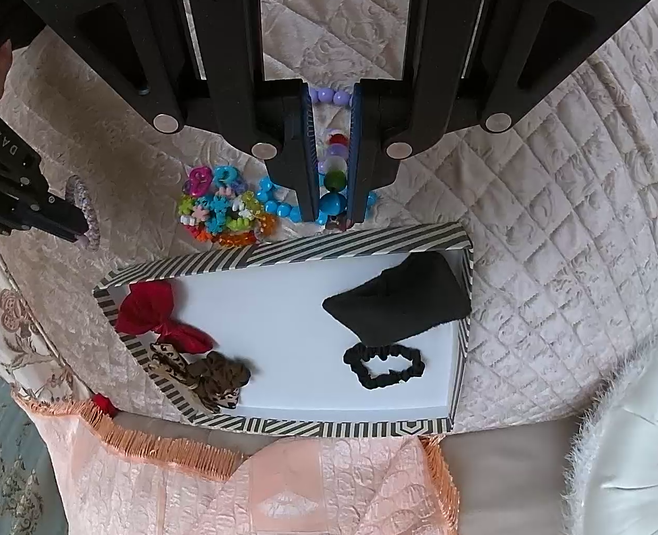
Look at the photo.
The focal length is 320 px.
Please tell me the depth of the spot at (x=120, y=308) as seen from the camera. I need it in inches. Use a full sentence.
From where the picture was taken, the spot at (x=120, y=308) is about 10.3 inches away.
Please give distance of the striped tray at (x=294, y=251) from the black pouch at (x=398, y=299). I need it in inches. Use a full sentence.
A straight line from the striped tray at (x=294, y=251) to the black pouch at (x=398, y=299) would be 2.9 inches long.
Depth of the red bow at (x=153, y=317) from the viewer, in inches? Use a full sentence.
The depth of the red bow at (x=153, y=317) is 10.9 inches.
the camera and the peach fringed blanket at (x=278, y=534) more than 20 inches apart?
no
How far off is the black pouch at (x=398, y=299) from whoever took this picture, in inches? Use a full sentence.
The black pouch at (x=398, y=299) has a depth from the camera of 7.9 inches.
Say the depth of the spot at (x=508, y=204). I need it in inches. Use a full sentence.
In camera coordinates, the spot at (x=508, y=204) has a depth of 7.7 inches.
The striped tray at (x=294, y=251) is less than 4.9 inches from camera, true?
no
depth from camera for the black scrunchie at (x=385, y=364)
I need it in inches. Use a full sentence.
The range from the camera to the black scrunchie at (x=385, y=364) is 11.5 inches.
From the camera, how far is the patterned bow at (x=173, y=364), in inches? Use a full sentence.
The distance between the lens and the patterned bow at (x=173, y=364) is 11.8 inches.
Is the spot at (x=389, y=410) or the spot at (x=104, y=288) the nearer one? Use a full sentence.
Between the spot at (x=104, y=288) and the spot at (x=389, y=410), the nearer to the camera turns out to be the spot at (x=104, y=288).
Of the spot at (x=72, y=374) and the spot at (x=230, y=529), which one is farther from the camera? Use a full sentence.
Of the spot at (x=230, y=529) and the spot at (x=72, y=374), the one sitting further away is the spot at (x=72, y=374).
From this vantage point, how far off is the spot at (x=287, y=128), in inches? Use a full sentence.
From where the picture was taken, the spot at (x=287, y=128) is about 3.0 inches away.
